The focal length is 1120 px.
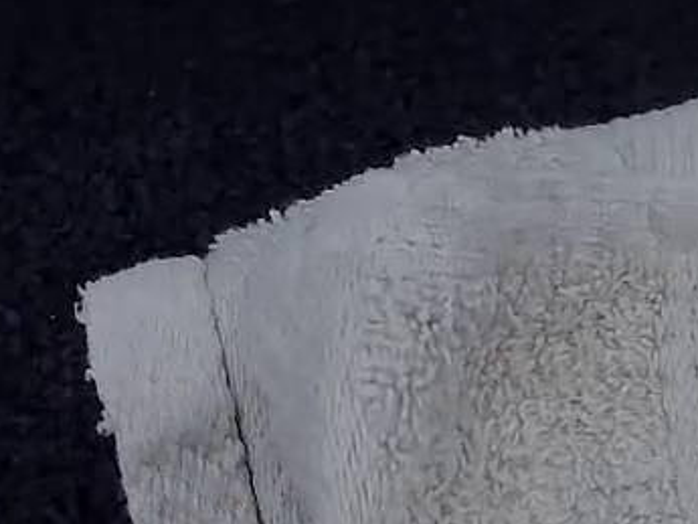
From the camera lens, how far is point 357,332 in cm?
13.8

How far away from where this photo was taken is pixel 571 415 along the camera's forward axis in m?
0.140

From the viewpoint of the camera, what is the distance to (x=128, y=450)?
5.93 inches

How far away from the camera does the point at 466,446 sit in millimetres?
137

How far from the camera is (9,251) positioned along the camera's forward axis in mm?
168

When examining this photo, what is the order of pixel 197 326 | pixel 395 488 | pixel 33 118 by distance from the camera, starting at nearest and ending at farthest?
pixel 395 488 < pixel 197 326 < pixel 33 118

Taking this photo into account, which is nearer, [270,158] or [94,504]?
[94,504]

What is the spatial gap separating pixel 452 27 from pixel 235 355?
0.068m

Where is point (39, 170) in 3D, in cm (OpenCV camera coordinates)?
(-5.0, -1.5, 17.4)

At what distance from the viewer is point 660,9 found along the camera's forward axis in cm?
18.0

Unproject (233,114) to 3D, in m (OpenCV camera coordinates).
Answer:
(-0.018, -0.024, 0.175)

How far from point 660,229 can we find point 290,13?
0.074 metres

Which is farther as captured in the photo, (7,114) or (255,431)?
(7,114)

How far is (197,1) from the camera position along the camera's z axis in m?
0.185

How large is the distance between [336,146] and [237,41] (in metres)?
0.027

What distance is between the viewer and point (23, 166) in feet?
0.571

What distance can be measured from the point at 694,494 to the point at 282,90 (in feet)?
0.294

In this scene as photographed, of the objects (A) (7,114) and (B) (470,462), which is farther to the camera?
(A) (7,114)

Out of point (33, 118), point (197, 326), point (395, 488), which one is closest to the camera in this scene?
point (395, 488)

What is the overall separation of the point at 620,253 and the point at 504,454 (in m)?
0.031

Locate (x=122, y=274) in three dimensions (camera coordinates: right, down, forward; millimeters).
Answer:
(-34, 2, 165)

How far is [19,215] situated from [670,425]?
0.339ft

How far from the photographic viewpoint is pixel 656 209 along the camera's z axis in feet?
0.482
